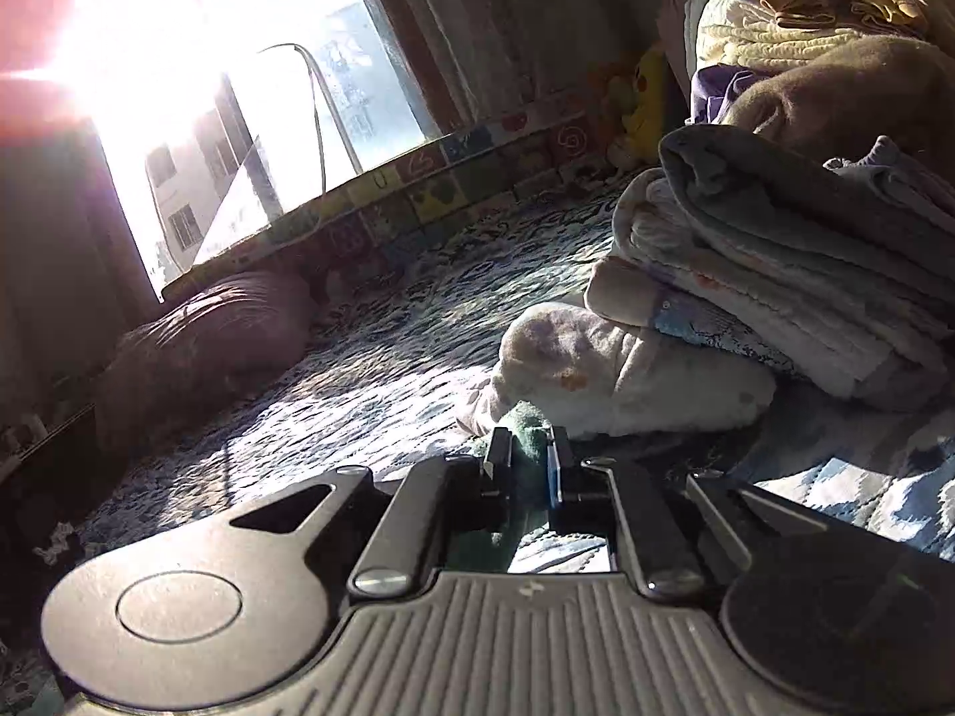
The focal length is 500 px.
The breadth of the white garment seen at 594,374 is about 75 millimetres.
